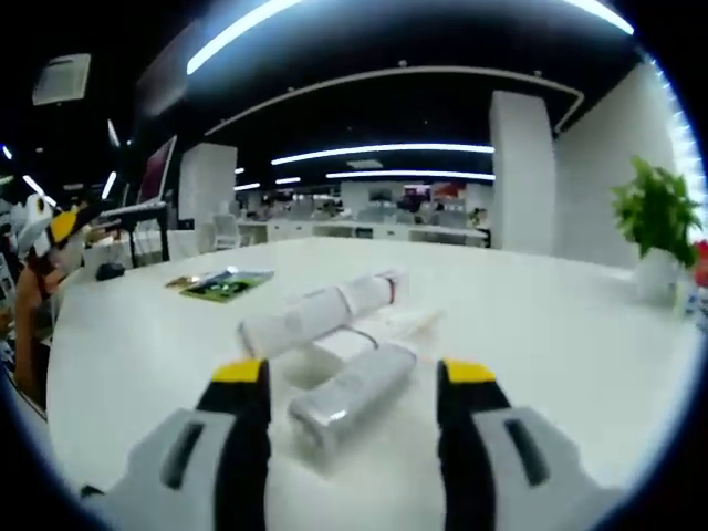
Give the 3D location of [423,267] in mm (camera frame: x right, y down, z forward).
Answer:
(174, 11, 552)

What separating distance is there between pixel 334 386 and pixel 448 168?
5.505m

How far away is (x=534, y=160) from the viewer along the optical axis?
71.87 inches

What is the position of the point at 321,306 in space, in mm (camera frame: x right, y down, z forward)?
(-23, 33, 169)

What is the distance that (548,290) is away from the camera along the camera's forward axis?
34.6 centimetres

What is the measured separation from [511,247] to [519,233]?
0.181 meters

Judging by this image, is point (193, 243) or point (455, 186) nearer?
point (193, 243)

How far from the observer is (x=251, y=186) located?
515.1 centimetres

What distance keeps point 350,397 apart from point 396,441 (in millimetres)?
41

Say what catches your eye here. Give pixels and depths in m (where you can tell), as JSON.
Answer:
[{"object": "white table", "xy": [575, 365]}, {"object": "potted plant", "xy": [655, 217]}, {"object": "longer tube", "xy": [321, 313], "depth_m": 0.166}, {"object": "brochure", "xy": [227, 284], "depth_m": 0.365}]

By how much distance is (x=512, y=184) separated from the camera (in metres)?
2.028

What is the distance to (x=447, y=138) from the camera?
3.954 m

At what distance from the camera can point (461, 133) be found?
3.591m

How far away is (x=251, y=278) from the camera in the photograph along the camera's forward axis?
411 millimetres

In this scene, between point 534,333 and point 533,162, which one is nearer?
point 534,333

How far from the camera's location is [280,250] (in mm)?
782

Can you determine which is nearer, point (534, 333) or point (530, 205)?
point (534, 333)

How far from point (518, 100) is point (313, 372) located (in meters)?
3.264
